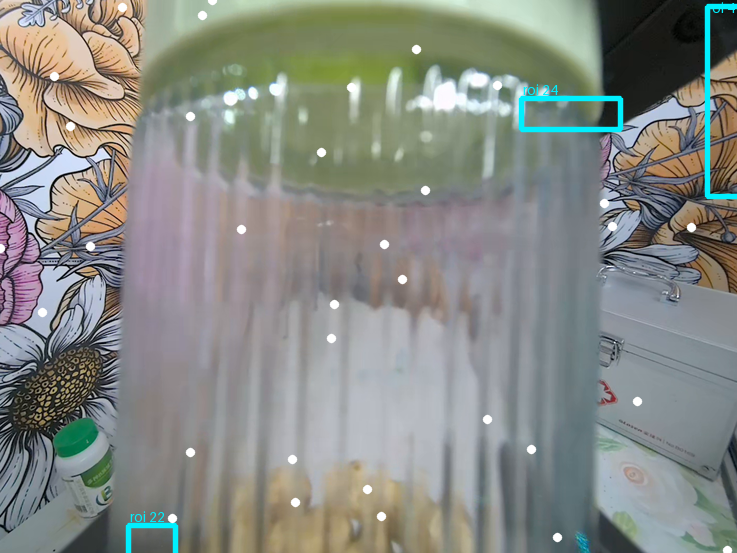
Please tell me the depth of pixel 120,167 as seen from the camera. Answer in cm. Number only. 46
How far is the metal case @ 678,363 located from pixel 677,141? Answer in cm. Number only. 30
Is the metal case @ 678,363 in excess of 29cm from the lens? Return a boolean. true
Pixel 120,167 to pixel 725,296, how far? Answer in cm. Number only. 83
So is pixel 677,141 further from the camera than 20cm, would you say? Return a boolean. true
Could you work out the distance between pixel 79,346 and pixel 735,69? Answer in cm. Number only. 92
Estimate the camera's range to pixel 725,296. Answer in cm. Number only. 49
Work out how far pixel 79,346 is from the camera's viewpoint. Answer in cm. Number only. 46
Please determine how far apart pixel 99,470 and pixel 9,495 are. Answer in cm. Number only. 12
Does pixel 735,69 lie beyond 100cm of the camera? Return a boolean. false
